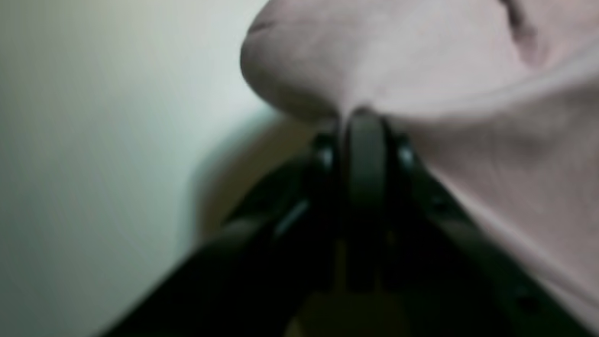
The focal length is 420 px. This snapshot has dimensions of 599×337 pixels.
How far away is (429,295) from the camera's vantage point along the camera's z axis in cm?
8.2

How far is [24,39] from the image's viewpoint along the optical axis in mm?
300

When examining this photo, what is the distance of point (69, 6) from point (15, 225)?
156 millimetres

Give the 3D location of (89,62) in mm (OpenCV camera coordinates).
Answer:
(-140, -72, 300)

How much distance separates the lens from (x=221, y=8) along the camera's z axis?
32.6cm

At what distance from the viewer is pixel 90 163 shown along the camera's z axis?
27.7cm

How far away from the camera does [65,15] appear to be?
12.16 inches

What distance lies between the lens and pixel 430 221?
0.257ft

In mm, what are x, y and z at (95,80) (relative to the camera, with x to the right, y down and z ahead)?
(-134, -59, 296)

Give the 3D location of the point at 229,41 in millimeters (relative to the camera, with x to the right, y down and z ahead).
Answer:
(-50, -94, 317)

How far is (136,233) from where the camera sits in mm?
265

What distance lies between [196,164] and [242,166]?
2.9 centimetres

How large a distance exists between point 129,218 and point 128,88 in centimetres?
9.0

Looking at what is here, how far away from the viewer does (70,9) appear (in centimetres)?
31.1

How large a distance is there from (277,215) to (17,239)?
0.236m

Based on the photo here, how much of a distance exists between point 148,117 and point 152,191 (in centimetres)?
5.2

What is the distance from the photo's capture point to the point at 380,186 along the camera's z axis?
0.323 ft

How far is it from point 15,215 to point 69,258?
4.1cm
